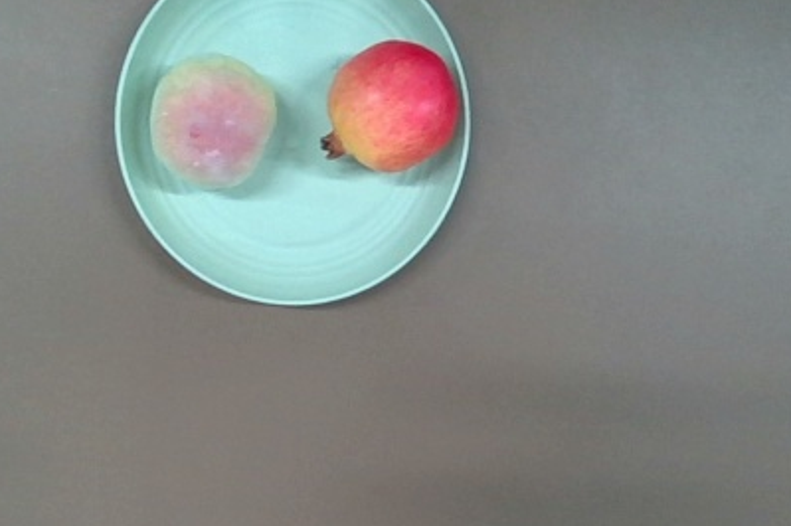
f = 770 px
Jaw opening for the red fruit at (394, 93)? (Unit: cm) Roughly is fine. 8 cm wide.
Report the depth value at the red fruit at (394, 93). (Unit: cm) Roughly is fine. It's about 44 cm away.
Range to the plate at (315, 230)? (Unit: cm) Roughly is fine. I'd say 52 cm.
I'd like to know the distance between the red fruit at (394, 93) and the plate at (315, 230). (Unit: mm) I'd say 114 mm.
